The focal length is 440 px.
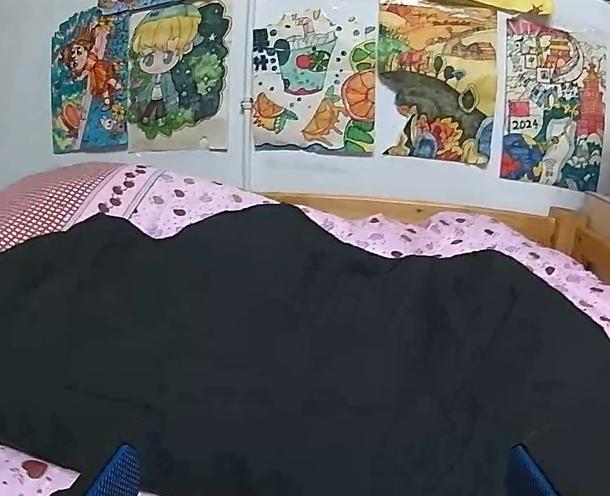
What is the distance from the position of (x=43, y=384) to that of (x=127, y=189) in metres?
0.46

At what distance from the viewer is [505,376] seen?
204 mm

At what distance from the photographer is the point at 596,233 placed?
72.6 centimetres

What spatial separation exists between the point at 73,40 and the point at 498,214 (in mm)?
1088

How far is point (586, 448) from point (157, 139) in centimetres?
98.6

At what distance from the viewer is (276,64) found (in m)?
0.88

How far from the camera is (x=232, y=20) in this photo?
86.3cm

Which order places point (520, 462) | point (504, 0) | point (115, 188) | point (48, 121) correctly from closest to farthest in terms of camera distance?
point (520, 462)
point (115, 188)
point (504, 0)
point (48, 121)

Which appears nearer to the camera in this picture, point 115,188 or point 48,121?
point 115,188

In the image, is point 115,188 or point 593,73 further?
point 593,73

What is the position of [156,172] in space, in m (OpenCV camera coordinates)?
(-0.236, -0.125, 0.667)

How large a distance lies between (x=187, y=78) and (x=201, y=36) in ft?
0.33

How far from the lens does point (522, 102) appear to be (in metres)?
0.82

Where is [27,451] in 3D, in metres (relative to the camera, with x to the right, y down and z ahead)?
(-0.162, 0.109, 0.193)

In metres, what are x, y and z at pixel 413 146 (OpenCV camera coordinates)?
(0.224, -0.220, 0.887)

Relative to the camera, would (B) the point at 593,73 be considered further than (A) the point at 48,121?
No

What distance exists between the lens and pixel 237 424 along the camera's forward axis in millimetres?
185

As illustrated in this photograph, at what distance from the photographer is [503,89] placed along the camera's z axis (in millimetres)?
825

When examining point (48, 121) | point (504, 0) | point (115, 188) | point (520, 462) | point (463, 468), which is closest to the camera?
point (520, 462)

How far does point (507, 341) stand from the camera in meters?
0.23

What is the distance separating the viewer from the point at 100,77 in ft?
3.05

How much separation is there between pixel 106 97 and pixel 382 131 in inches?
25.61

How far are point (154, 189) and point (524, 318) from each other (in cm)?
55.3
